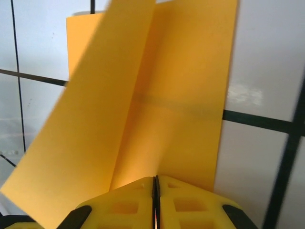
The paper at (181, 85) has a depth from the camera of 0.079 meters.
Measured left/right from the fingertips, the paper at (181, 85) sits 0.010 meters to the right.
